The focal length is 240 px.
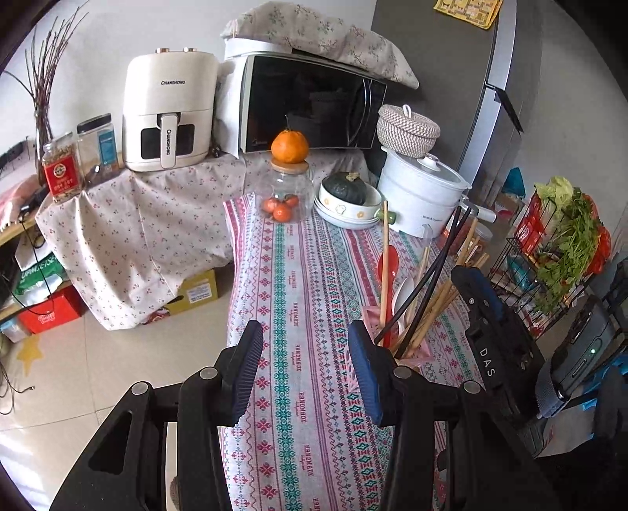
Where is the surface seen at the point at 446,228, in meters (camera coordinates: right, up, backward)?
(0.364, 0.097, -0.547)

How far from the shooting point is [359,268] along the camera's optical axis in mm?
465

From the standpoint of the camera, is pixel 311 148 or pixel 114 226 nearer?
pixel 114 226

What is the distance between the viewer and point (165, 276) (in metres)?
0.537

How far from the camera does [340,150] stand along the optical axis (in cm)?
73.1

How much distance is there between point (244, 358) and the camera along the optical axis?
9.0 centimetres

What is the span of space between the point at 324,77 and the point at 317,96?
59mm

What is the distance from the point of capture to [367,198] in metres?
0.567

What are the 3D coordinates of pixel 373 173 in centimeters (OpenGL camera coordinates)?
(26.0, 35.7, -86.6)

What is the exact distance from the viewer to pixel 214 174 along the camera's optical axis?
0.546 meters

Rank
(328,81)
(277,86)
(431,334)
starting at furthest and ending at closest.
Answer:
(328,81) > (277,86) > (431,334)

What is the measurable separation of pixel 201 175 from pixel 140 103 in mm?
249

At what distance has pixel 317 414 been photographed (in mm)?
258

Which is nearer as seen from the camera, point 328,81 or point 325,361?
point 325,361

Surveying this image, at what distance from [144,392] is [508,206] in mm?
3036

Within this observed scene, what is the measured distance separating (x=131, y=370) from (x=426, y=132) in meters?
0.984

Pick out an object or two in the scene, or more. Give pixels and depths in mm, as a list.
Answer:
- white spoon (402,291): 265 mm
- pink utensil holder (422,354): 241 mm
- white pot (420,189): 490 mm
- squash (347,197): 509 mm
- striped tablecloth (298,275): 423 mm
- red spoon (393,259): 257 mm

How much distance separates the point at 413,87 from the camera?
0.553 meters
